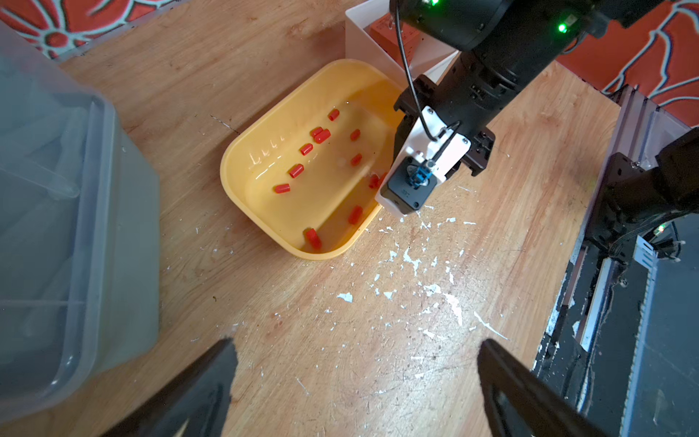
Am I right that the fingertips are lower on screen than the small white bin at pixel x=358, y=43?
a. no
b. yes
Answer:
b
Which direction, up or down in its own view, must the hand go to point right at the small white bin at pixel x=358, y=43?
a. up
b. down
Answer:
a
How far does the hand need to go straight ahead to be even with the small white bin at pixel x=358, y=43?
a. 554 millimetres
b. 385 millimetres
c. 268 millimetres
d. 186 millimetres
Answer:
b
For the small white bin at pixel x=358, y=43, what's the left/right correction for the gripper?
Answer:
Right by 9 millimetres
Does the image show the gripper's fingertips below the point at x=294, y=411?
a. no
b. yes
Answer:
a
